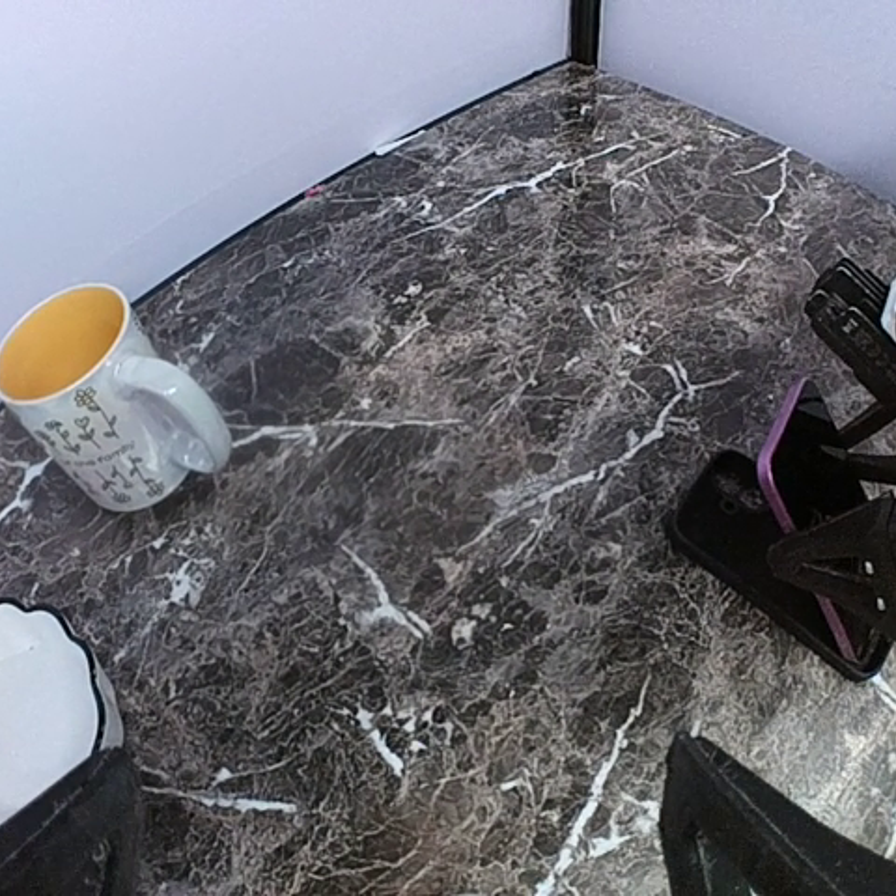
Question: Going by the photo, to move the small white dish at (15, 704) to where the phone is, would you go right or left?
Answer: right

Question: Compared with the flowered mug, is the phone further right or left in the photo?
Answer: right

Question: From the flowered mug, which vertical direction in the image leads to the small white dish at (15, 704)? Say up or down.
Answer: down

